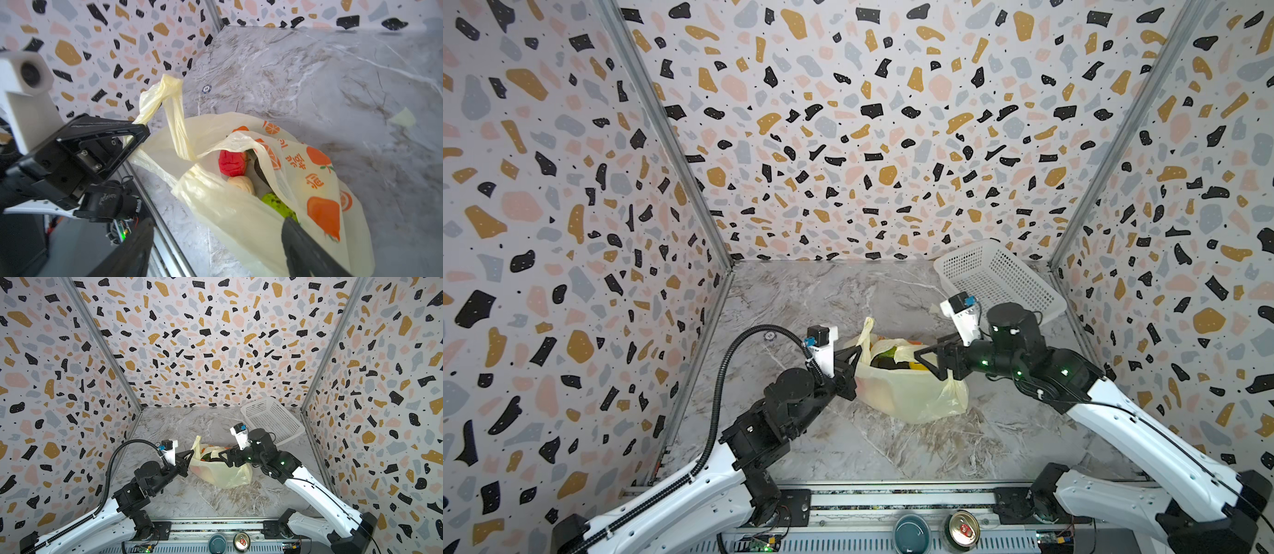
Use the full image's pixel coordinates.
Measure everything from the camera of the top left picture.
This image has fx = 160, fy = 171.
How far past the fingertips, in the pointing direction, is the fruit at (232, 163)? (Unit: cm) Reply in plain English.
Measured along the approach axis, the fingertips are short of the fruit at (232, 163) by 22.1 cm.
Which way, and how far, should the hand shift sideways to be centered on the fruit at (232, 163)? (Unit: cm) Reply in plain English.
The side offset from the fingertips to the fruit at (232, 163) works out to 3.5 cm right.
